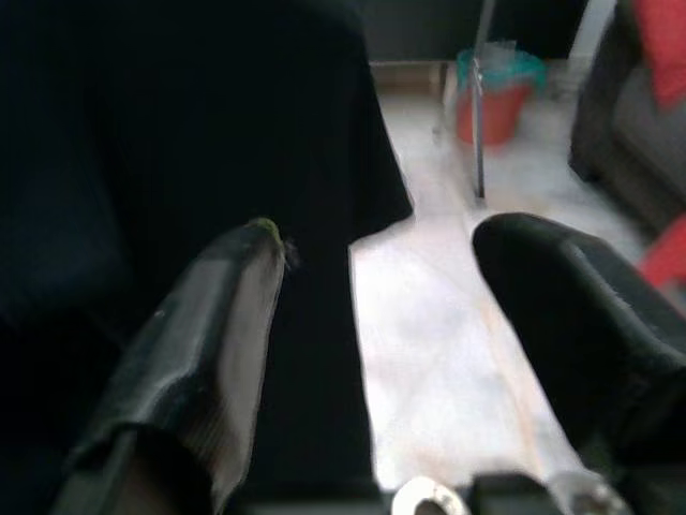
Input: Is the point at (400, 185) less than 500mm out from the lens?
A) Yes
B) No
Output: A
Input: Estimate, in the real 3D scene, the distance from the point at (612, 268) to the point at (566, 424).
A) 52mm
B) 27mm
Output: B
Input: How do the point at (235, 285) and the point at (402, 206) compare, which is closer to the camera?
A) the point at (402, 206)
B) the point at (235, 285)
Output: B
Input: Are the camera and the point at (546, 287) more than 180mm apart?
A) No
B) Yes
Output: A
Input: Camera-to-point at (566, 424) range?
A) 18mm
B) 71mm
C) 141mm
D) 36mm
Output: B
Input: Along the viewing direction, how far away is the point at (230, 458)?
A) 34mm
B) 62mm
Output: B
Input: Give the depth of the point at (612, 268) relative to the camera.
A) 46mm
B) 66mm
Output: B
